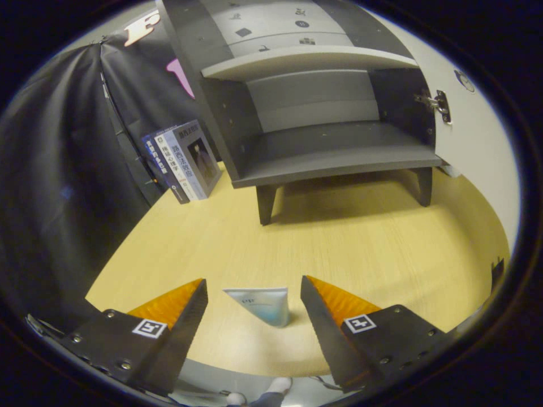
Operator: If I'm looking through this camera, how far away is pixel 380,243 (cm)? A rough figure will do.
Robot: 27 cm.
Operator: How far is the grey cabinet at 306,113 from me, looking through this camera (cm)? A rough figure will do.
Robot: Its depth is about 45 cm.
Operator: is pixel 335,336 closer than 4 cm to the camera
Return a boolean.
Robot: False
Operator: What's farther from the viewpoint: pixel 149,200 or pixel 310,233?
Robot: Pixel 149,200 is deeper.
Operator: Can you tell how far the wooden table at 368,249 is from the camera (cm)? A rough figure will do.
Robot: Approximately 26 cm.
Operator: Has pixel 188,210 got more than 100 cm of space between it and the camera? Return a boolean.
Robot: False
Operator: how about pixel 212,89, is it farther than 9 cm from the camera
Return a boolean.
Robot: True
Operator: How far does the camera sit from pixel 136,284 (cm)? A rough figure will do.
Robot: Estimated at 29 cm.
